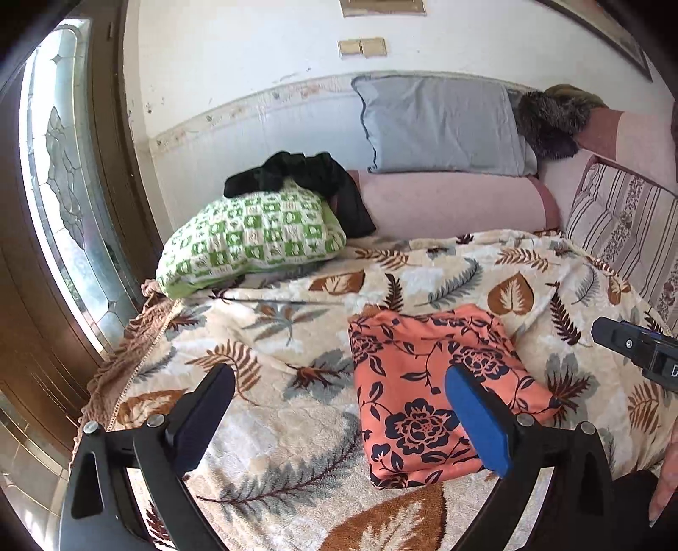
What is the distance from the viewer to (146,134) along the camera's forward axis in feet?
2.60

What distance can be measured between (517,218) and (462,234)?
20.8 centimetres

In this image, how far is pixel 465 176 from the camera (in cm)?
69.5

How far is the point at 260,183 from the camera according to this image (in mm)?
627

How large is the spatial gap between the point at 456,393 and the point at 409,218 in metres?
0.65

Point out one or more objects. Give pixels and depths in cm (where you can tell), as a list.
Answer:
- glass door [64, 170]
- green-and-white checked garment [254, 237]: 57.5 cm
- black garment [305, 178]: 68.8 cm
- leaf-patterned blanket [297, 420]: 30.9 cm
- striped cushion [623, 221]
- pink bolster [454, 199]: 66.9 cm

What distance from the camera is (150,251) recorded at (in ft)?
3.09

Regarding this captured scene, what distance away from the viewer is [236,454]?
0.26 meters

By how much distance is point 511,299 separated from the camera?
0.46m

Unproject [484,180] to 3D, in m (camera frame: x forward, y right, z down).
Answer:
(0.678, 0.469, -0.354)

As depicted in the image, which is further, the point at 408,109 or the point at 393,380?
the point at 408,109

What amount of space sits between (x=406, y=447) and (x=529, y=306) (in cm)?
41.5

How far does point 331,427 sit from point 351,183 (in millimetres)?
638

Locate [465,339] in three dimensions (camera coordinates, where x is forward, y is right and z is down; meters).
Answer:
(0.339, 0.184, 0.069)

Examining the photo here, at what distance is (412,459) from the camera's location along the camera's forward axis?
0.20 meters

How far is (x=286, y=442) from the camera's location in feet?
0.92

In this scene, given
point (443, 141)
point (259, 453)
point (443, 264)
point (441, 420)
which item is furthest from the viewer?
point (443, 141)

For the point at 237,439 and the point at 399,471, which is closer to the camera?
the point at 399,471
